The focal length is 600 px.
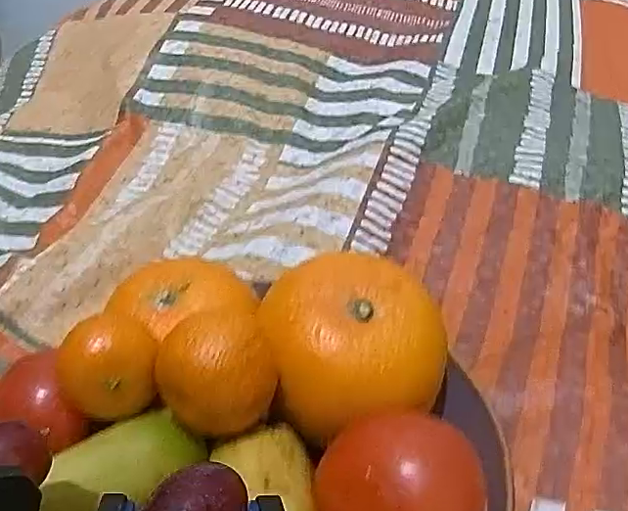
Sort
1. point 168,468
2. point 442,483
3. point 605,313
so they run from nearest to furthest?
point 442,483
point 168,468
point 605,313

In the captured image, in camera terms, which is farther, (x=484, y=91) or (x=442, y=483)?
(x=484, y=91)

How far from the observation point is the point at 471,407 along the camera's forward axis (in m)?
0.202

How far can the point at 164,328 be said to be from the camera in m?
0.203

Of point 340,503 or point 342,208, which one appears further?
point 342,208

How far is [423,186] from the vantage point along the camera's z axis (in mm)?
320

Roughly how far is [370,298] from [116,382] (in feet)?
0.271

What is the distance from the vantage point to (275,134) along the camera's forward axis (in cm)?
38.3

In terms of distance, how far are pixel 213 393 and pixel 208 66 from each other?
11.95 inches

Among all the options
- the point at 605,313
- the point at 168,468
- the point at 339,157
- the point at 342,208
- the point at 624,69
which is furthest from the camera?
the point at 624,69

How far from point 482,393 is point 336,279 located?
3.02 inches

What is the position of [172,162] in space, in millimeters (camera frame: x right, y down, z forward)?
(-87, -60, 374)

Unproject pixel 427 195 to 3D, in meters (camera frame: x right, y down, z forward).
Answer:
(0.061, -0.033, 0.318)

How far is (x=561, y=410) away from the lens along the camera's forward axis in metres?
0.209

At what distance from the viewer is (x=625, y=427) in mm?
201

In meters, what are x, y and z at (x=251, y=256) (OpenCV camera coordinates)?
(-0.029, 0.001, 0.286)

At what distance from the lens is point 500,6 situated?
0.464 m

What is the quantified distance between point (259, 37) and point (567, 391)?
326 millimetres

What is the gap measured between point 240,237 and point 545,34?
30.7 cm

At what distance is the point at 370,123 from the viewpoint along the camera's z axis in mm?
372

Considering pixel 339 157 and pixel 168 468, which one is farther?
pixel 339 157

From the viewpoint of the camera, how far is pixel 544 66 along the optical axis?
399mm

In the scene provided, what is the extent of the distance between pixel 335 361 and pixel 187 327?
45mm
